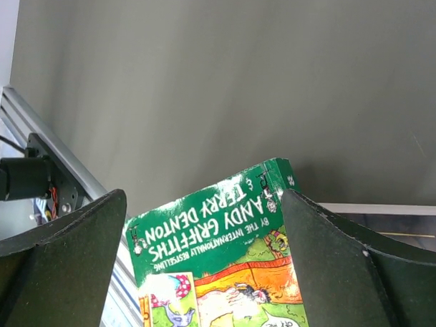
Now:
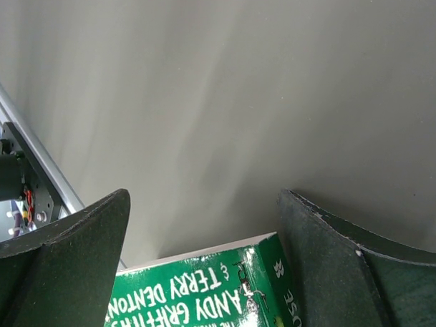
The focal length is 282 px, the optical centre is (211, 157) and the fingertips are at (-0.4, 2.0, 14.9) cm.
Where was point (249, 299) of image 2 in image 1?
[269, 200]
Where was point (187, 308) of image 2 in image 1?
[217, 222]
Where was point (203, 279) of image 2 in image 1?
[231, 195]
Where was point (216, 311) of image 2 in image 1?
[242, 218]
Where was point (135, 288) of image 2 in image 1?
[171, 216]
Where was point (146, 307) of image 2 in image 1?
[180, 229]
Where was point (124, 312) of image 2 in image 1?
[160, 237]
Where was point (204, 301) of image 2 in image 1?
[231, 213]
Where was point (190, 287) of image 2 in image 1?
[220, 204]
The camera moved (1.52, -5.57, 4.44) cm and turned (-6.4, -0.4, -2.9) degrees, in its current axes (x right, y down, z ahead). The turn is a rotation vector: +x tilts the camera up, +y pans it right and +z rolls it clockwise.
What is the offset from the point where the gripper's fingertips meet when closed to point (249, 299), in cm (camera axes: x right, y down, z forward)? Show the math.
Match in image 1: (269, 200)
Lens distortion: small
Without the rotation = (269, 200) rotated by (6.4, 0.4, 2.9) degrees = (269, 171)
Disparity in y = 171 − 299 = -128 px
Pixels from centre = 171 − 157 = 14 px
Depth = (focal length × move down − pixels from centre × move ahead) / disparity = (282 × (-5.57) − 14 × 4.44) / (-128) = (-1570.74 − 62.16) / (-128) = -1632.9 / (-128) = 12.8 cm
Right of the camera = (x − centre x) × depth / focal length = (249 − 211) × 12.8 / 282 = 1.7 cm
Down from the camera = (y − centre y) × depth / focal length = (299 − 157) × 12.8 / 282 = 6.4 cm
Offset = (right, down, depth) − fingertips = (1.7, 6.4, 12.8) − (-0.4, 2.0, 14.9) = (2.1, 4.4, -2.1) cm
Is that point where the fingertips would close? maybe
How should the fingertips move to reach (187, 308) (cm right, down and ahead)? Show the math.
Match in image 1: (217, 222)
Lens distortion: small
Without the rotation = (217, 222) rotated by (6.4, 0.4, 2.9) degrees = (216, 190)
Disparity in y = 190 − 308 = -118 px
Pixels from centre = 190 − 157 = 33 px
Depth = (focal length × move down − pixels from centre × move ahead) / disparity = (282 × (-5.57) − 33 × 4.44) / (-118) = (-1570.74 − 146.52) / (-118) = -1717.26 / (-118) = 14.6 cm
Right of the camera = (x − centre x) × depth / focal length = (187 − 211) × 14.6 / 282 = -1.2 cm
Down from the camera = (y − centre y) × depth / focal length = (308 − 157) × 14.6 / 282 = 7.8 cm
Offset = (right, down, depth) − fingertips = (-1.2, 7.8, 14.6) − (-0.4, 2.0, 14.9) = (-0.8, 5.8, -0.3) cm
Is that point where the fingertips would close? no
